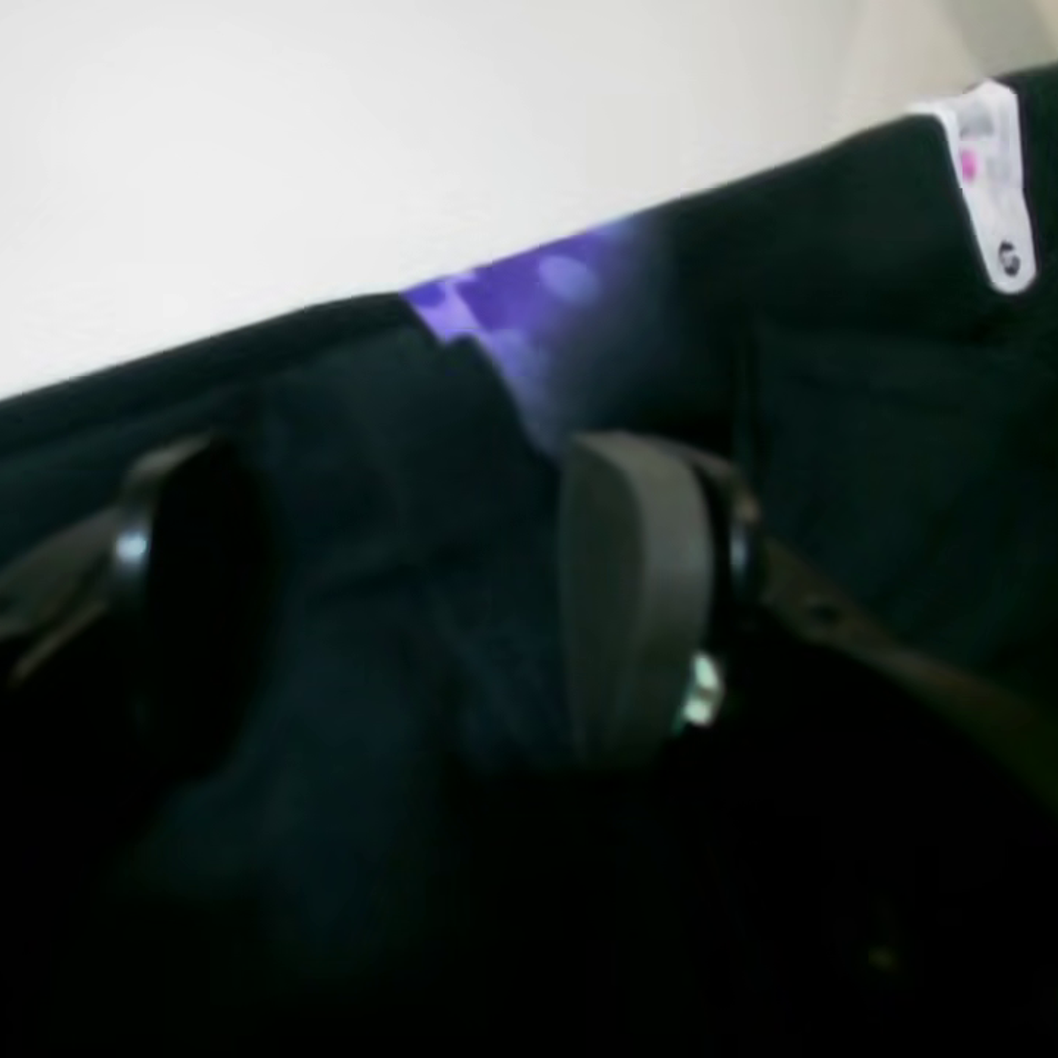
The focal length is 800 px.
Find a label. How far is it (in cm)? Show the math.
Location: (976, 115)
Opposite edges: (959, 96), (1035, 257)
Span in pixels = sqrt((1035 - 959)^2 + (257 - 96)^2) = 178 px
Physical span: about 4.6 cm
Depth = focal length * physical span / span in pixels = 800 * 4.6 / 178 = 20.7 cm
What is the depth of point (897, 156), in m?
0.195
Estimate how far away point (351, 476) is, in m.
0.114
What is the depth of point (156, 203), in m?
0.129
